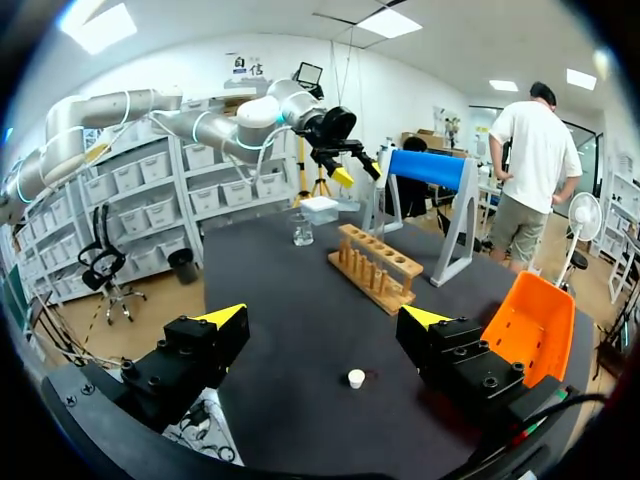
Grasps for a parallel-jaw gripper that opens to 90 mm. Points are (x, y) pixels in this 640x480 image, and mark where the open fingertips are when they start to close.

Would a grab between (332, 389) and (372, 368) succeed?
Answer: Yes

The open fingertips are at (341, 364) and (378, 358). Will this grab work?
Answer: No

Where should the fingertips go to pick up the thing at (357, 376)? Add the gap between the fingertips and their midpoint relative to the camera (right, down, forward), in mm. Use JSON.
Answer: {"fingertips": [[341, 380], [370, 382]], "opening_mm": 42, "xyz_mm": [44, 206, 238]}

